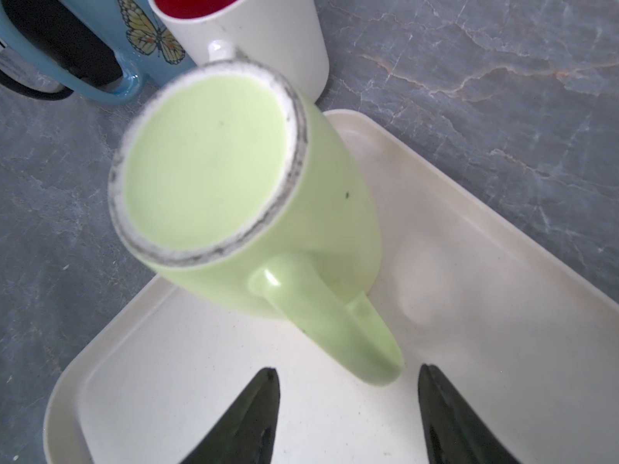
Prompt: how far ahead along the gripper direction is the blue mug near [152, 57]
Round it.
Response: 0.17 metres

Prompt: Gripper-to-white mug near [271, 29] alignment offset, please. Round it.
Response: 0.04 metres left and 0.12 metres up

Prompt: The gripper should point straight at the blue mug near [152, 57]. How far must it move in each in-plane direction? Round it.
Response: 0.15 metres left and 0.11 metres up

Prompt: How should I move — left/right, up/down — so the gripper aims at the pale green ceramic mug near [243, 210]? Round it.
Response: 0.03 metres left and 0.06 metres up

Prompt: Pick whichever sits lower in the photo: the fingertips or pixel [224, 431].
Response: pixel [224, 431]

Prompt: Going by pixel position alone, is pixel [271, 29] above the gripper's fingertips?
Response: yes

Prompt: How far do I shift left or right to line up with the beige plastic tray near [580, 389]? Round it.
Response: 0.11 metres right

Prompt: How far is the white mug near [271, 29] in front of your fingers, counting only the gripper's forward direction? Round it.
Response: 0.10 metres

